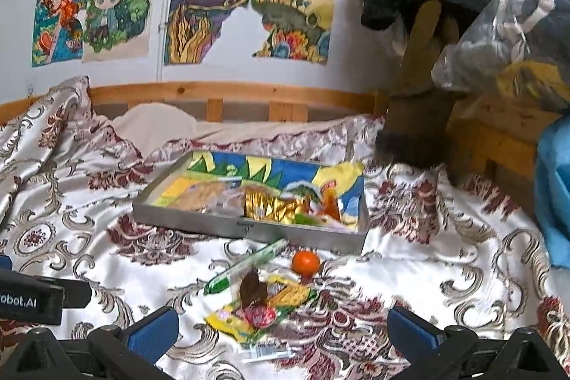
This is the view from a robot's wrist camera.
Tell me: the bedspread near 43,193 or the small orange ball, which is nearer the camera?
small orange ball

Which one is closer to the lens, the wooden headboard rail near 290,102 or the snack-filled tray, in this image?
snack-filled tray

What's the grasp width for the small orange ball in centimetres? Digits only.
3.4

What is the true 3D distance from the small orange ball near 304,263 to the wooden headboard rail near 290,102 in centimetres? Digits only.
69.9

